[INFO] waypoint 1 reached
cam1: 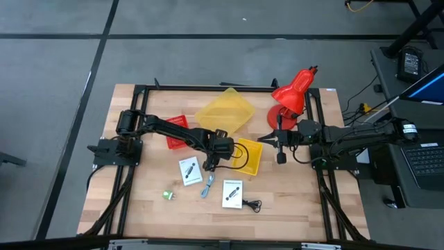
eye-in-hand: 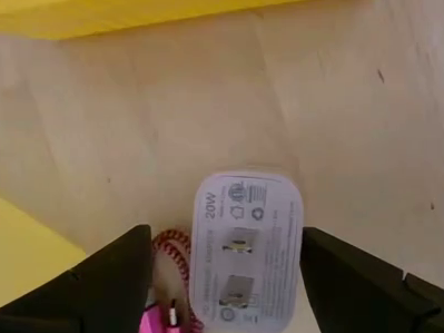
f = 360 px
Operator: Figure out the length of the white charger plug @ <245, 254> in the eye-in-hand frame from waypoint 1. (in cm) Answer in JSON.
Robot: {"answer_cm": 4.2}
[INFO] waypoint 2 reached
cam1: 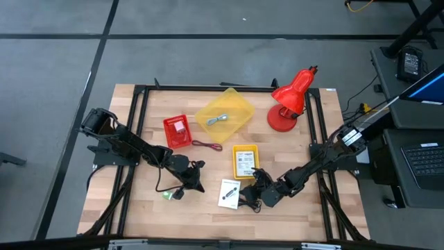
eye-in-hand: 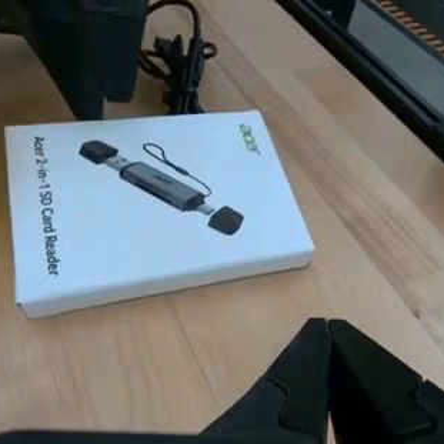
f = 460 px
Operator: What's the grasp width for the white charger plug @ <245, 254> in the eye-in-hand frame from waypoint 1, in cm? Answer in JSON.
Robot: {"answer_cm": 2.8}
